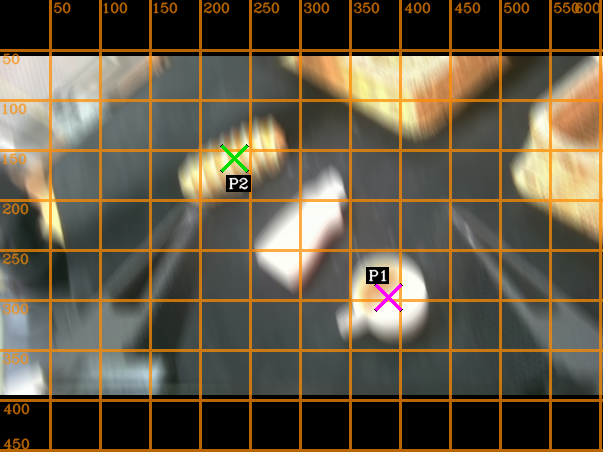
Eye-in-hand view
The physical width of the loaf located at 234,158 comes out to 2.2 inches.
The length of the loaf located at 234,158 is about 5.7 inches.
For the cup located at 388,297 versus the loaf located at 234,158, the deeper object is the loaf.
